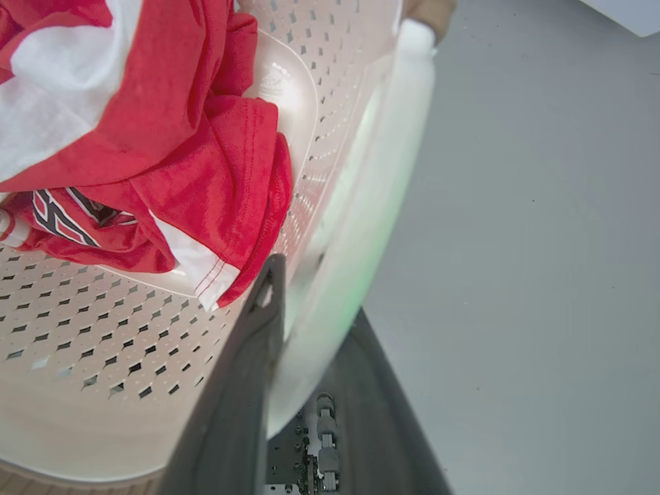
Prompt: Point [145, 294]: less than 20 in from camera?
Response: yes

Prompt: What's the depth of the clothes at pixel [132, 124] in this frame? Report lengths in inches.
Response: 6.8

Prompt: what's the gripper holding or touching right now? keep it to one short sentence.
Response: it looks like it's gripping the pale rim of the laundry basket between its dark fingers.

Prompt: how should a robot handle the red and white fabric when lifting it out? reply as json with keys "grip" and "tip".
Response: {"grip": "pinch a loose fold firmly", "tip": "lift slowly so it doesn't snag on the basket"}

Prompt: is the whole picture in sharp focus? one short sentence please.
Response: no, the fabric is fairly sharp but the gripper and the near rim of the basket are blurry.

